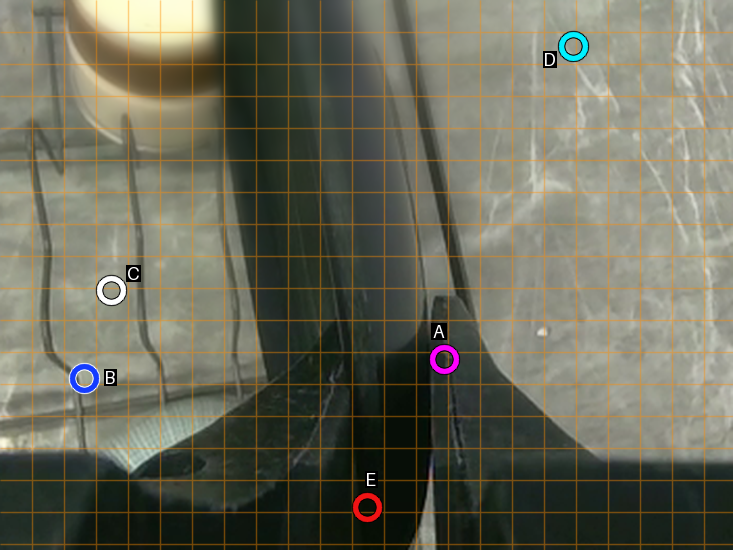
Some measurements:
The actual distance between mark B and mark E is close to 0.330 metres.
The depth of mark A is 0.109 metres.
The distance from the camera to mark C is 0.359 metres.
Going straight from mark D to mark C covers 0.273 metres.
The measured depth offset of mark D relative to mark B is 0.092 metres.
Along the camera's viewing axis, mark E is 0.042 metres out.
